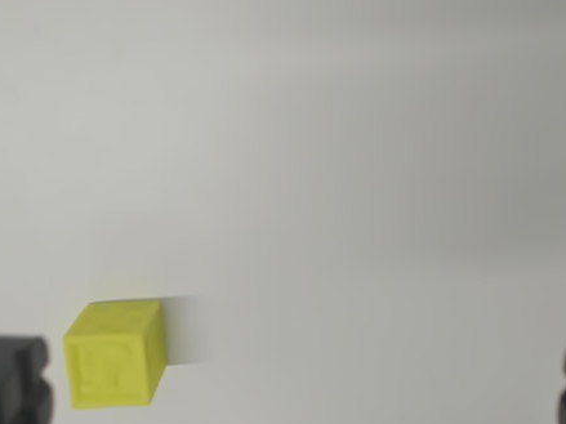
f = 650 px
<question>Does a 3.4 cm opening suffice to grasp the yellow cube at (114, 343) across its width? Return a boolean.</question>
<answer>False</answer>
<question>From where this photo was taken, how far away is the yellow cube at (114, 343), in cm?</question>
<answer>44.4</answer>
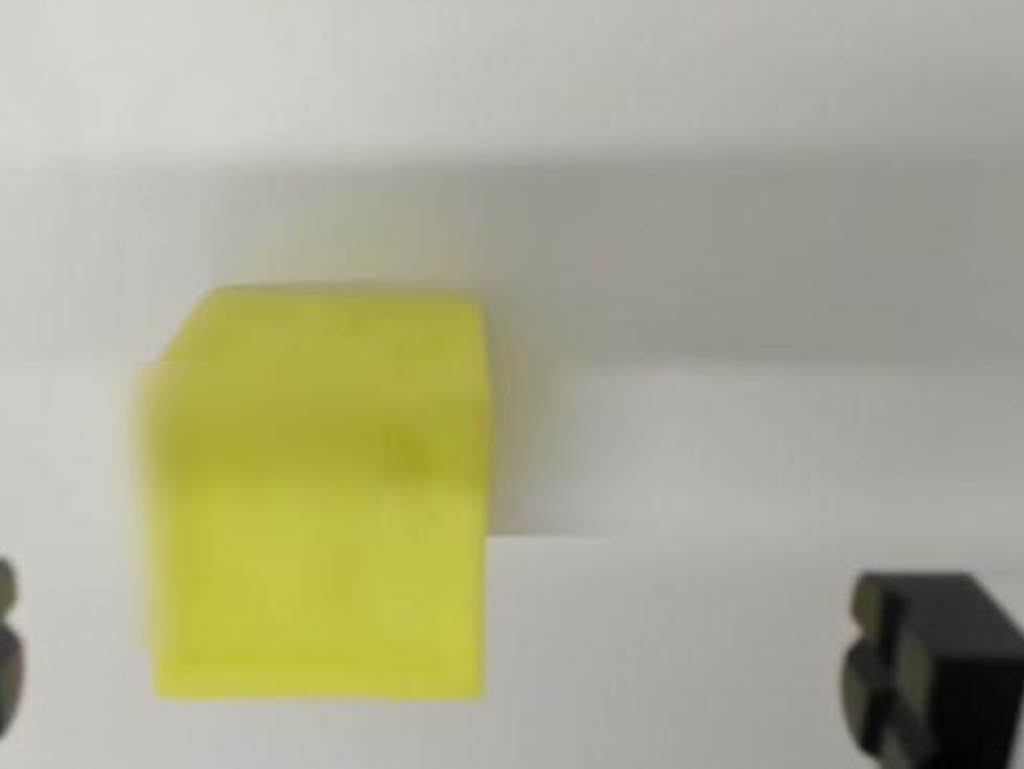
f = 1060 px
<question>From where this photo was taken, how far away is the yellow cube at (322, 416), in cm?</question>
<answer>16.5</answer>
